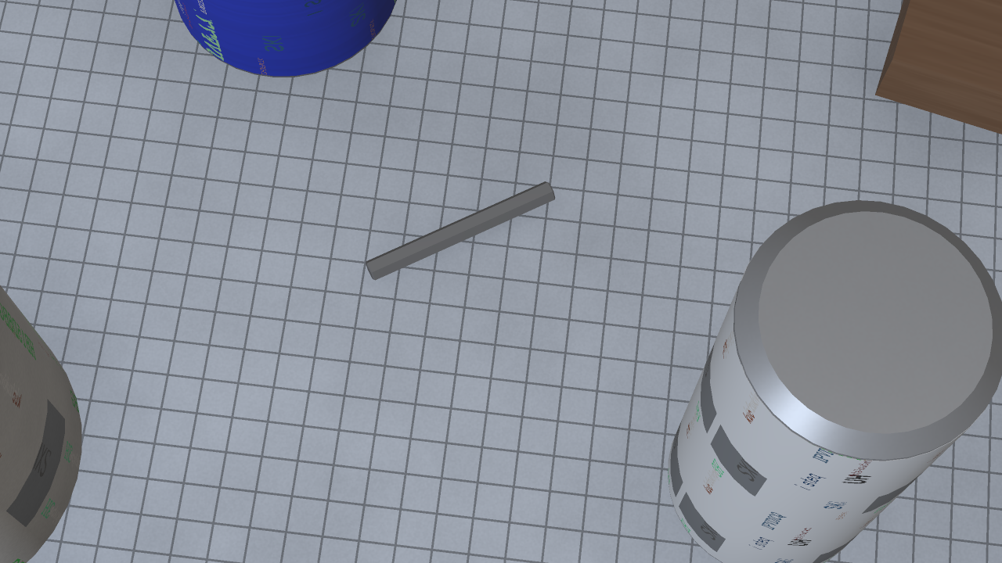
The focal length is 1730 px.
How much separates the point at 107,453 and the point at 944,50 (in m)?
0.252

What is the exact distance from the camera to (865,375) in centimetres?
32.8

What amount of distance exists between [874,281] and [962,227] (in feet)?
0.523

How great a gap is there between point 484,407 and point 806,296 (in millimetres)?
148

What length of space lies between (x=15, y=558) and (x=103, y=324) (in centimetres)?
7.0

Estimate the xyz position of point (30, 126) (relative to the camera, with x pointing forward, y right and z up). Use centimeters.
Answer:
(49.0, -13.3, 4.4)

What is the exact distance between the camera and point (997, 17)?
480 millimetres

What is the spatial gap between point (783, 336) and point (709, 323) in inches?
5.59

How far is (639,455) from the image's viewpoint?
1.509 ft

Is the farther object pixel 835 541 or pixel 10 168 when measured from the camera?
pixel 10 168

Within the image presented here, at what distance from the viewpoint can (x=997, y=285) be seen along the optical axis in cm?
47.7

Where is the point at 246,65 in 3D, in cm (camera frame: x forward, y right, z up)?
(48.7, -7.2, 6.1)

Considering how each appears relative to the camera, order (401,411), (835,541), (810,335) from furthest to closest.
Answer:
(401,411) > (835,541) > (810,335)

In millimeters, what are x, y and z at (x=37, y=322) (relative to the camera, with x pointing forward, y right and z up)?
(470, -126, -11)

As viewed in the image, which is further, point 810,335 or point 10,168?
point 10,168

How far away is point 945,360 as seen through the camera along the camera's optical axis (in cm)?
32.9

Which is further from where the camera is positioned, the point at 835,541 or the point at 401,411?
the point at 401,411

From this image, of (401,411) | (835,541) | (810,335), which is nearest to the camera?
(810,335)

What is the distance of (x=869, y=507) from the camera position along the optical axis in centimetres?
37.3

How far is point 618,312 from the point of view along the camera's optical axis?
473 millimetres

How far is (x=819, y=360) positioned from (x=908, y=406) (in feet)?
0.061

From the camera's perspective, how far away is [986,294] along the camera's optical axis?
1.096ft

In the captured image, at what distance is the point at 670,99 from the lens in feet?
1.625
